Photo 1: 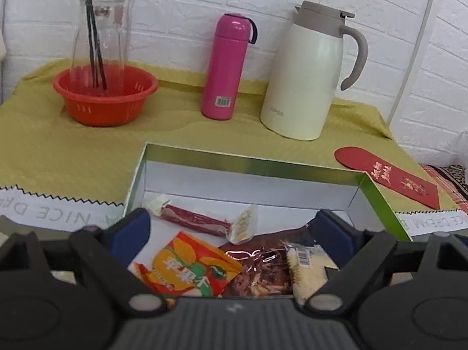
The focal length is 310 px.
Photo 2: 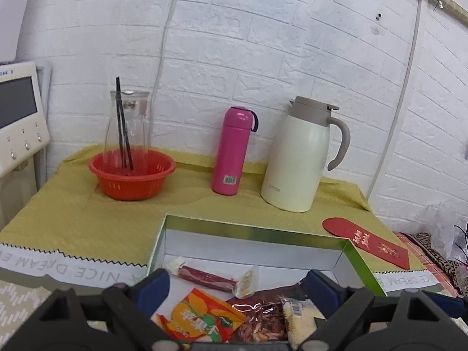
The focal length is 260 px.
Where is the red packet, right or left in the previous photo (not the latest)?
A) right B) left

A

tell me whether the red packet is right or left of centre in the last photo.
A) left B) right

B

